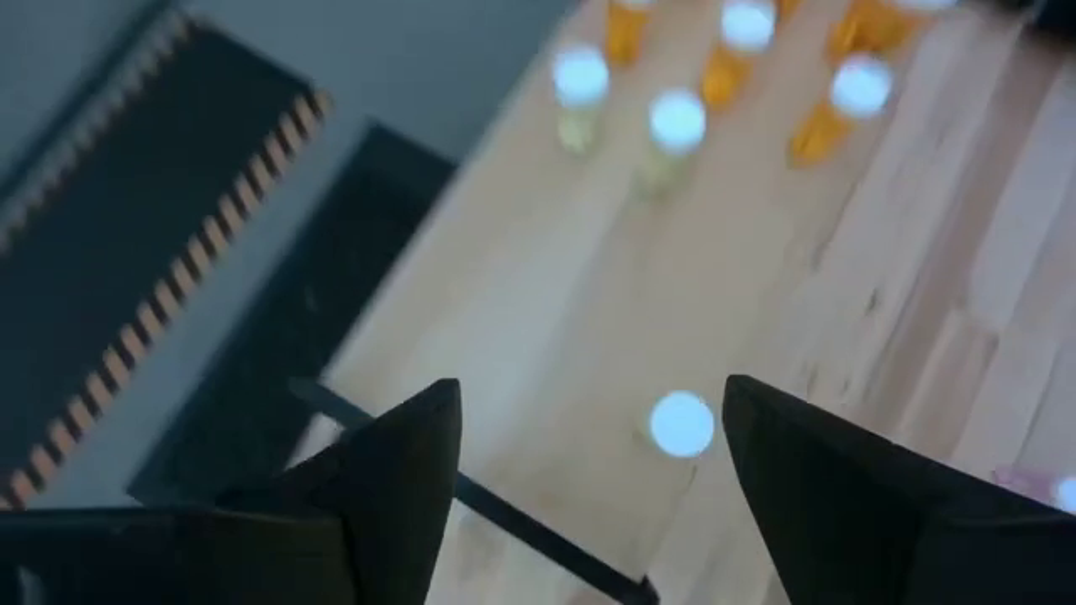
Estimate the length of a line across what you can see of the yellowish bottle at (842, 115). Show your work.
True span ~ 6.6 cm
Edges: (809, 165), (880, 61)
Span in the image = sqrt((880 - 809)**2 + (165 - 61)**2) = 126 px
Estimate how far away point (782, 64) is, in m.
0.332
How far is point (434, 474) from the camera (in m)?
0.086
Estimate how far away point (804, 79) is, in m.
0.329
